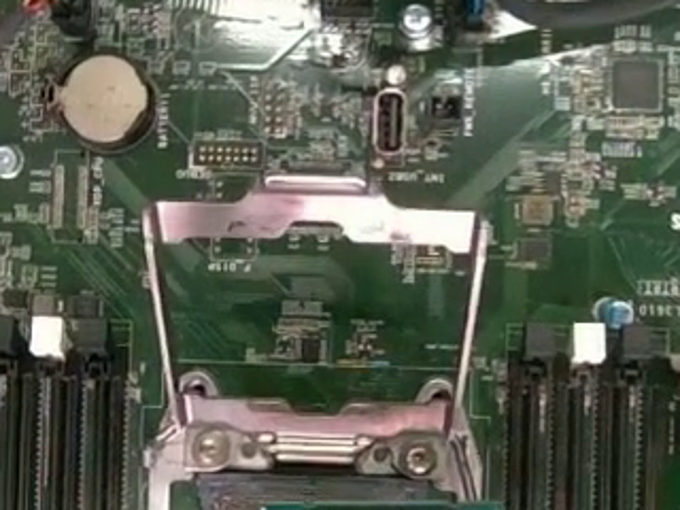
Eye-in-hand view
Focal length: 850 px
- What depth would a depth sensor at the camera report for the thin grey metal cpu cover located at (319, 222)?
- About 7.6in from the camera.
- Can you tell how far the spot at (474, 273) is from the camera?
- Roughly 7.5in.
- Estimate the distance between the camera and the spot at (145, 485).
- Roughly 7.5in from the viewpoint.
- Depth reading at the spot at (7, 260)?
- I'd say 7.7in.
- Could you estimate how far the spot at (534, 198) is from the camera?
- The camera is 7.6in from the spot at (534, 198).
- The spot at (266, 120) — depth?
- It's 7.8in away.
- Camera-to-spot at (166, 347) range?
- Roughly 7.1in from the viewpoint.
